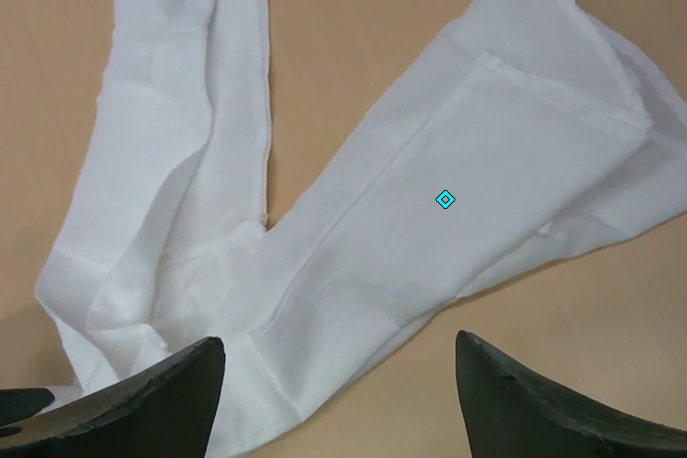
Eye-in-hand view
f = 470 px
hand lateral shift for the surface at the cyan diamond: 71 millimetres right
